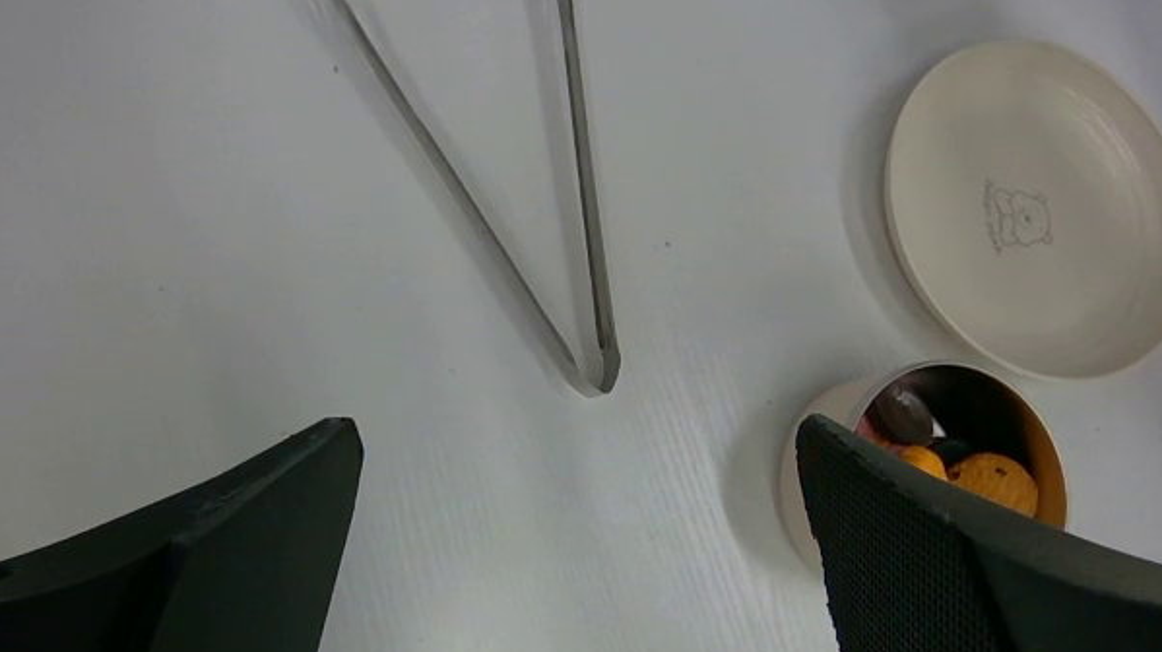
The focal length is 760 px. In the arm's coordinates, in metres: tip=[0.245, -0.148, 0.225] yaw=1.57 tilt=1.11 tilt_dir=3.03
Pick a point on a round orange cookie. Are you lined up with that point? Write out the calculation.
Round orange cookie: pixel (998, 478)
Spot straight below the gripper: (479, 481)
Gap right in the picture ≈ 0.242 m
Gap up in the picture ≈ 0.001 m
Picture right, in the arm's axes = (cos(yaw), sin(yaw)) = (cos(1.57), sin(1.57)) = (0.001, 1.000)
Picture up, in the arm's axes = (-sin(yaw), cos(yaw)) = (-1.000, 0.001)
Move = gap right × picture right + gap up × picture up = 0.242 × (0.001, 1.000) + 0.001 × (-1.000, 0.001) = (-0.001, 0.242) m
Target = tip + move = (0.245, -0.148) + (-0.001, 0.242) = (0.244, 0.094) m
Distance to move = √((-0.001)² + 0.242²) = 0.242 m
Lined up (within 0.02 m)? 0.242 ≥ 0.02, so no
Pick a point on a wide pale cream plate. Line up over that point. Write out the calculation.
Wide pale cream plate: pixel (1032, 177)
Spot straight below the gripper: (479, 481)
Gap right in the picture ≈ 0.318 m
Gap up in the picture ≈ 0.177 m
Picture right, in the arm's axes = (cos(yaw), sin(yaw)) = (cos(1.57), sin(1.57)) = (0.001, 1.000)
Picture up, in the arm's axes = (-sin(yaw), cos(yaw)) = (-1.000, 0.001)
Move = gap right × picture right + gap up × picture up = 0.318 × (0.001, 1.000) + 0.177 × (-1.000, 0.001) = (-0.177, 0.318) m
Target = tip + move = (0.245, -0.148) + (-0.177, 0.318) = (0.068, 0.170) m
Distance to move = √((-0.177)² + 0.318²) = 0.364 m
Lined up to begin with (within 0.02 m)? 0.364 ≥ 0.02, so no
